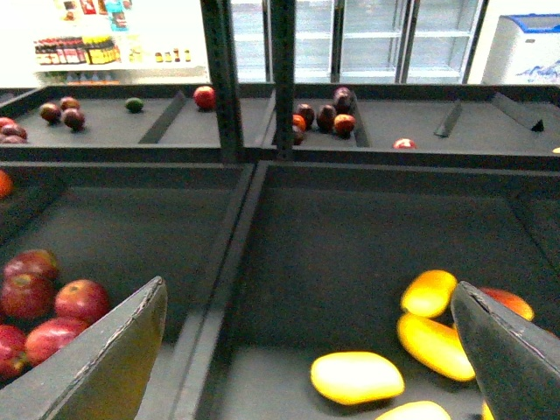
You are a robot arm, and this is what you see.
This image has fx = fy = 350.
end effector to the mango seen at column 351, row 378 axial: 202 millimeters.
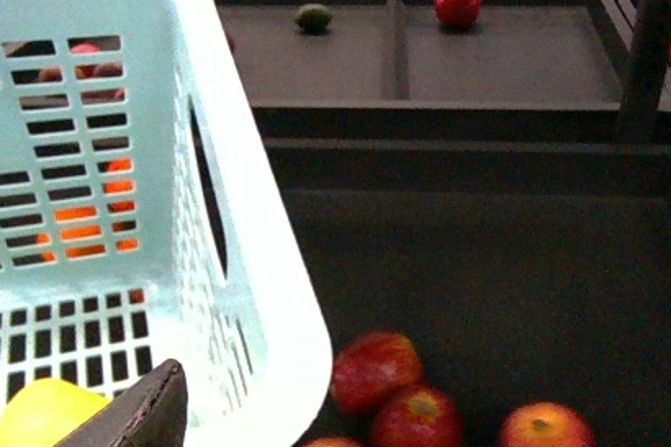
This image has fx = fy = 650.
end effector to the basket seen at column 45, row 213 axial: 256 millimeters.
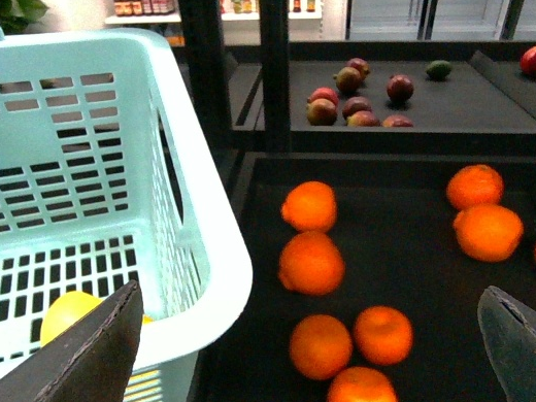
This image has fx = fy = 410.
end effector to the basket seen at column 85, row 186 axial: 275 millimeters.
